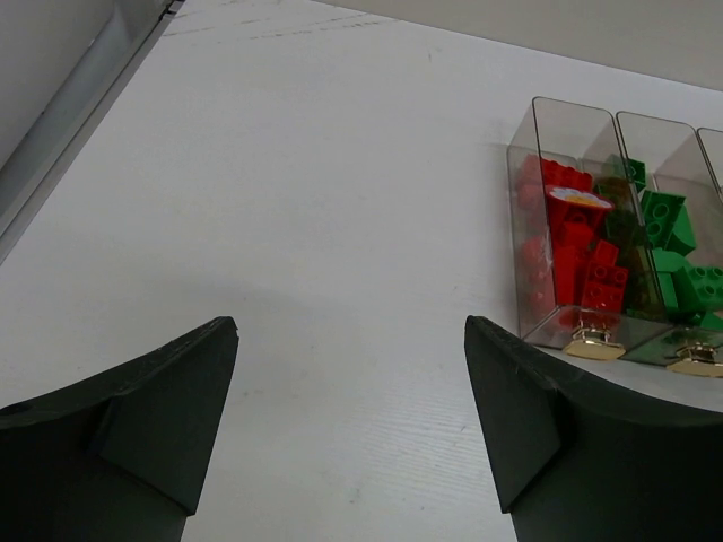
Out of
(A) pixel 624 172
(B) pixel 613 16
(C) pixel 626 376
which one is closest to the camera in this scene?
(C) pixel 626 376

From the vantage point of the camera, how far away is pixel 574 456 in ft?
0.233

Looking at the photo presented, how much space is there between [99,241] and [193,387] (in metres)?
0.284

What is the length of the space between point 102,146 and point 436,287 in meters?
0.318

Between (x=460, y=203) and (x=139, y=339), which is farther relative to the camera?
(x=460, y=203)

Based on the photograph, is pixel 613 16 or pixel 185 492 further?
pixel 613 16

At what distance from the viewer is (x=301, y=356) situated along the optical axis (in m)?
0.314

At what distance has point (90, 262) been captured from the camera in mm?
330

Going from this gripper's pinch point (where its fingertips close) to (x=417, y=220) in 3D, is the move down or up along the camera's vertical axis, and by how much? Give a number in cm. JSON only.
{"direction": "up", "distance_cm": 6.6}

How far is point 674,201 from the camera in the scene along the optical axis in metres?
0.372

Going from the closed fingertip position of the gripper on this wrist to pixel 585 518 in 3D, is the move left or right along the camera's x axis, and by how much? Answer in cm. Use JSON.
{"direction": "right", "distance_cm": 4.2}

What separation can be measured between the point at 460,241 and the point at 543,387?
1.019 ft

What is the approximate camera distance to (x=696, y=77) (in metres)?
0.553

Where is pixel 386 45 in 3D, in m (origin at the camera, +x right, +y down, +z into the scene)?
(0.026, -0.274, 0.519)

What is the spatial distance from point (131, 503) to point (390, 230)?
1.037ft

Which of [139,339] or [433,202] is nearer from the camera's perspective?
[139,339]

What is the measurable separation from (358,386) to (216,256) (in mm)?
150

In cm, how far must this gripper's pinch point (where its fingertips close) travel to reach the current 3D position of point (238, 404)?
17.6

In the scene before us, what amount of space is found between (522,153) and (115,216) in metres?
0.357

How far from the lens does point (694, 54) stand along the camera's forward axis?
1.743 feet

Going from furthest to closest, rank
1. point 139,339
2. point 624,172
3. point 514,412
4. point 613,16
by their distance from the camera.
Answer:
point 613,16 → point 624,172 → point 139,339 → point 514,412

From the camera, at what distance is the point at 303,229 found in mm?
370

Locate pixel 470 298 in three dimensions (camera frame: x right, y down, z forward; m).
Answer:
(0.085, 0.017, 0.357)

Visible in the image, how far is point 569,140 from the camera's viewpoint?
1.441 feet

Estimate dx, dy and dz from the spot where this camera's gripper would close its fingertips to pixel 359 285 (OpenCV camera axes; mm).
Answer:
(2, -10, 201)

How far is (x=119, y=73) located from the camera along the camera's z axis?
17.23 inches

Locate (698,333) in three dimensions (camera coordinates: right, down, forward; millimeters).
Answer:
(228, 39, 299)
